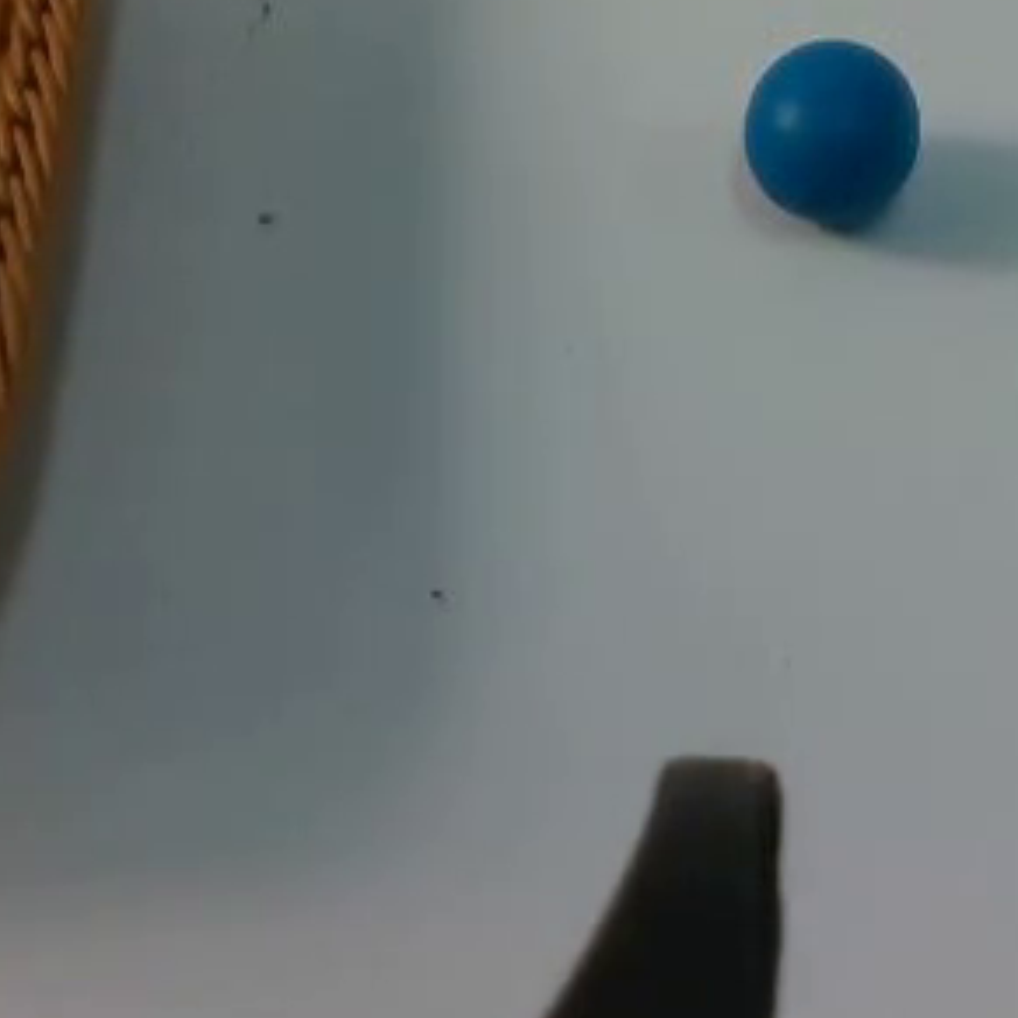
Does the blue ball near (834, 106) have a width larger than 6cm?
No.
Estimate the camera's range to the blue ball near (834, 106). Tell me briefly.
48cm from the camera.
